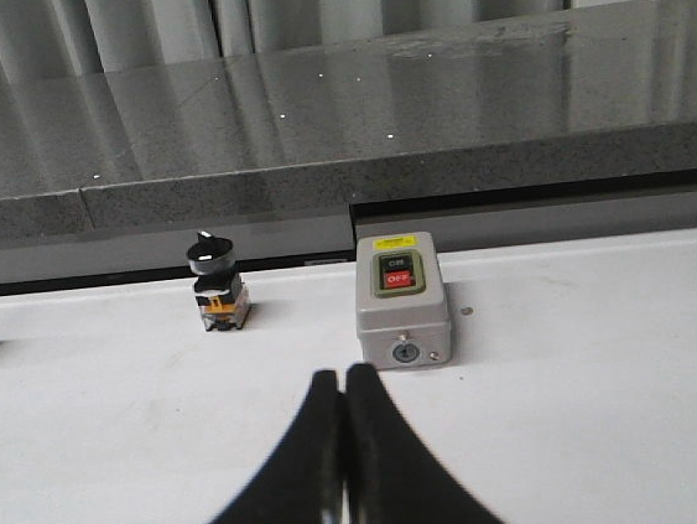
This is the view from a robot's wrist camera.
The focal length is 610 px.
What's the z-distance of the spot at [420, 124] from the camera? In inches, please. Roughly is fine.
About 21in.
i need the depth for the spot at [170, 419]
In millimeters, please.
About 386mm.
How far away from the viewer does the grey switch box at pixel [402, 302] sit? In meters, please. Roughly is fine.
About 0.38m.
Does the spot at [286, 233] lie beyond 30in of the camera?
No.
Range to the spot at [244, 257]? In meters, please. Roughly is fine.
About 0.55m.
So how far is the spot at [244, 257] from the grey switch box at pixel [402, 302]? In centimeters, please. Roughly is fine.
About 22cm.
